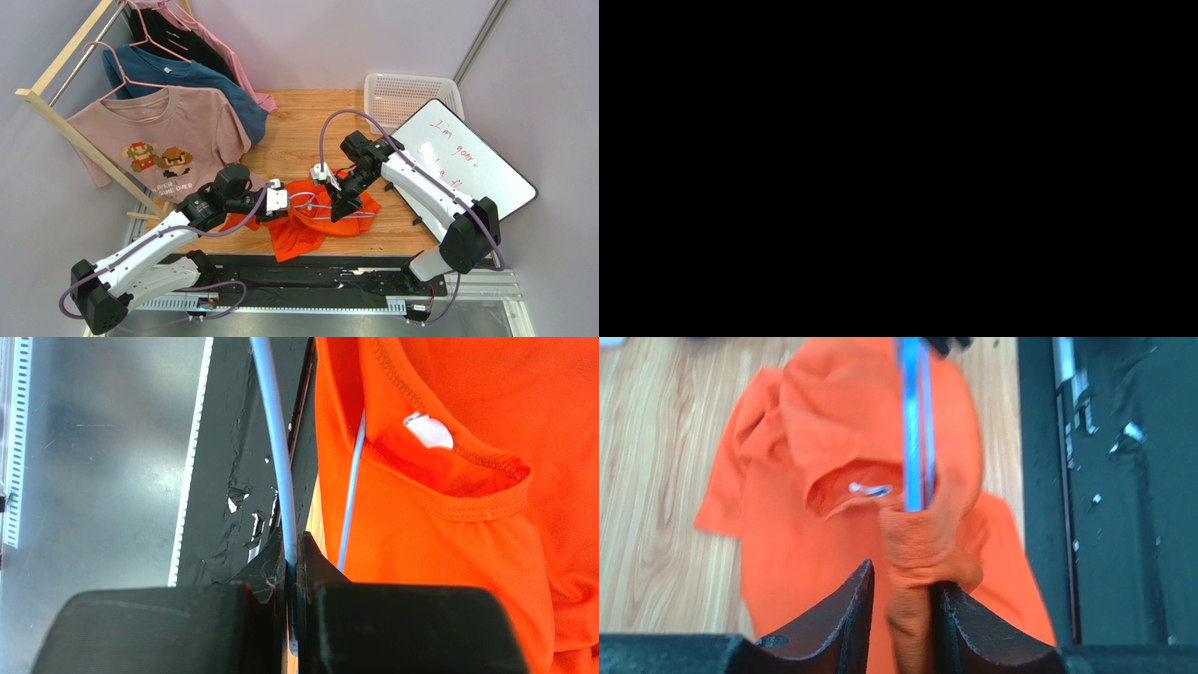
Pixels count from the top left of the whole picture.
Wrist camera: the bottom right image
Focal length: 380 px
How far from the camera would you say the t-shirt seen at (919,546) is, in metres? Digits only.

0.119

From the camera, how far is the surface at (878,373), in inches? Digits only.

12.3

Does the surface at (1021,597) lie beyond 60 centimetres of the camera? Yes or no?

No

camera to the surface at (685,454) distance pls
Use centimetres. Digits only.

41.5

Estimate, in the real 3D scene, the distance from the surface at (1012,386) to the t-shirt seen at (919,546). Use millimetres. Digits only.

292

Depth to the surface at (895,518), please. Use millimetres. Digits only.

118

